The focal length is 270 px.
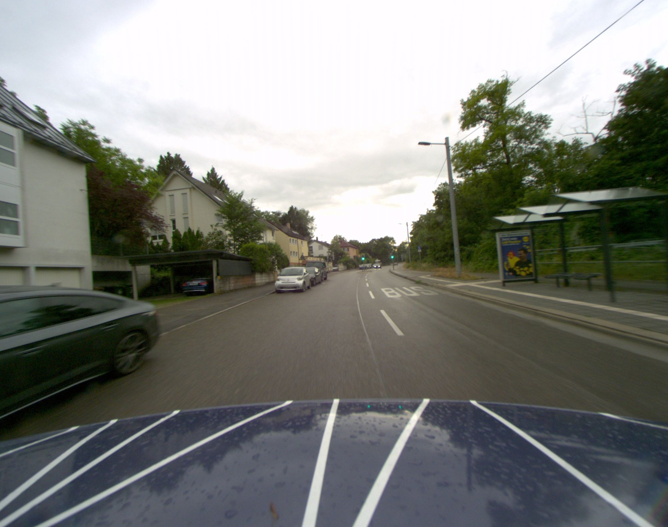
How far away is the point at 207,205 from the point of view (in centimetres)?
3028

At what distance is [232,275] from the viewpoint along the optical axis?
57.1 ft

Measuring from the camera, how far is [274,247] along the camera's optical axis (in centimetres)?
2495

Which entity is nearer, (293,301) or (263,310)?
(263,310)

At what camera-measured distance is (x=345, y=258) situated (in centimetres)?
7138

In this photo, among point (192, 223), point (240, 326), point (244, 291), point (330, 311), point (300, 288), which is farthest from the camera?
point (192, 223)

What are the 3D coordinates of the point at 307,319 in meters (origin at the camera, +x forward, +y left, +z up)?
(8.32, 0.83, -1.76)

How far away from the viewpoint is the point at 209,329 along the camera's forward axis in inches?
298

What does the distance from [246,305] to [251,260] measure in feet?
32.2

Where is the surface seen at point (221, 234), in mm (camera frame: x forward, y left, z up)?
(25853, 10878, 2761)

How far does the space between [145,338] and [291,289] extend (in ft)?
36.0

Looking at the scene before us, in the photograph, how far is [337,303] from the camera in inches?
442

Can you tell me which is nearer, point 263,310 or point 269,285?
point 263,310

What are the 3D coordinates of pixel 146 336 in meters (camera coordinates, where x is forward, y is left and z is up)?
(4.41, 3.10, -1.21)

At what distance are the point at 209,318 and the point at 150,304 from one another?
14.5ft

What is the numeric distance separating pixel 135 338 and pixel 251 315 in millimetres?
5341

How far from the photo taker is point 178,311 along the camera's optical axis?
1054 centimetres

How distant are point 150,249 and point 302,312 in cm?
1684

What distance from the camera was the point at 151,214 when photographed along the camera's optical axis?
56.8 feet

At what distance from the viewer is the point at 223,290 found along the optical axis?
15.8 meters

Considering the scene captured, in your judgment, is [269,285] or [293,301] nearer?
[293,301]

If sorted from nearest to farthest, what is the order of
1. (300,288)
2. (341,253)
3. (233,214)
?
(300,288)
(233,214)
(341,253)

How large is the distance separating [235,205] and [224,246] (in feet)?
12.8
